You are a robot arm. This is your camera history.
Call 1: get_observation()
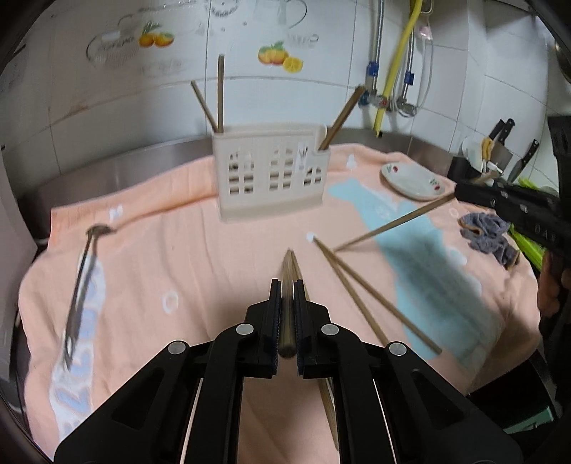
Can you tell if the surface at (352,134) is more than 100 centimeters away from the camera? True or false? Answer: False.
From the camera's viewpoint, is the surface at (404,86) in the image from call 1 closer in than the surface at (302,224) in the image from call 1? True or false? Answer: False.
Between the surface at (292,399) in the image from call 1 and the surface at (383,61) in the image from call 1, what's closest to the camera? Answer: The surface at (292,399) in the image from call 1.
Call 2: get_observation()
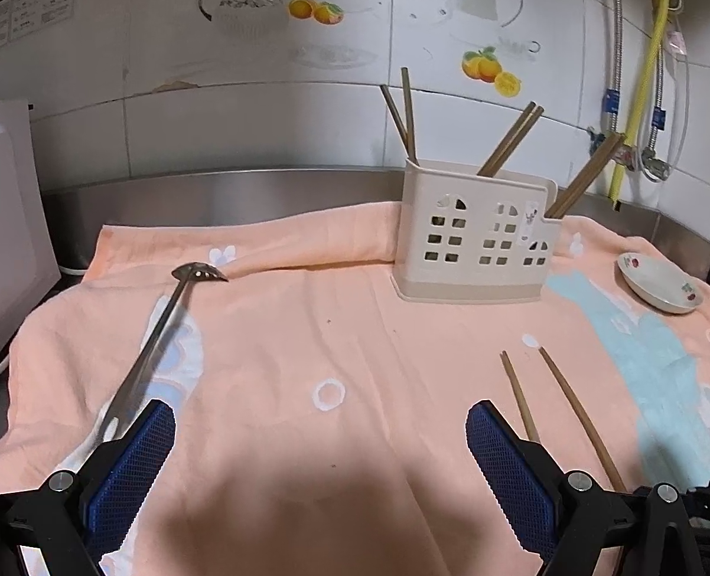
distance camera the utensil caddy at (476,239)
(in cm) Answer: 36.0 centimeters.
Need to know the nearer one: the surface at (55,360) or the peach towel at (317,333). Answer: The surface at (55,360).
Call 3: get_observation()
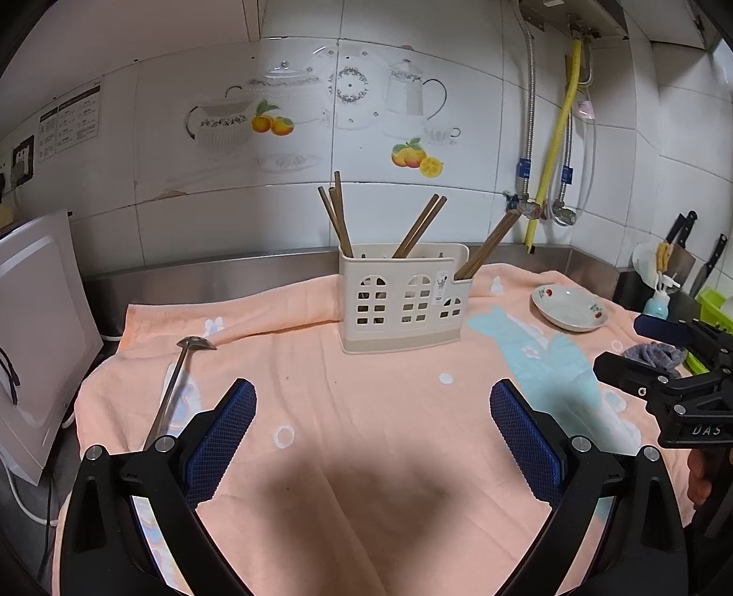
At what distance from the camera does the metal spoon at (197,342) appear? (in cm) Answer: 35.2 centimeters.
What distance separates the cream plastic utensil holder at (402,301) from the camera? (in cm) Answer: 38.7 centimeters.
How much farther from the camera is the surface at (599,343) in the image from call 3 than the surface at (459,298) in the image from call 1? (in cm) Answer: 18.1 centimeters.
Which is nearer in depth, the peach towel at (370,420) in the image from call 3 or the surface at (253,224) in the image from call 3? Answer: The peach towel at (370,420) in the image from call 3.
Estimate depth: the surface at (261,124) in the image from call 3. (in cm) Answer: 35.9 centimeters.
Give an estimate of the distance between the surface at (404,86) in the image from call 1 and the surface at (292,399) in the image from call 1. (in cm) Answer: 70.7 centimeters.
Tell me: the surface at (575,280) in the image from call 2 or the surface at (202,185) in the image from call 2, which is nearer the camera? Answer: The surface at (202,185) in the image from call 2.
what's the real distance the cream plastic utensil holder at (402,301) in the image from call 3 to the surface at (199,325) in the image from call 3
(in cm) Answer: 32.3 centimeters.
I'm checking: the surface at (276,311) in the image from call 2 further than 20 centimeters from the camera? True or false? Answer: True.
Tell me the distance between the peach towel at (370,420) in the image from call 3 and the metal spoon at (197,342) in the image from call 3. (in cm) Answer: 25.4 centimeters.
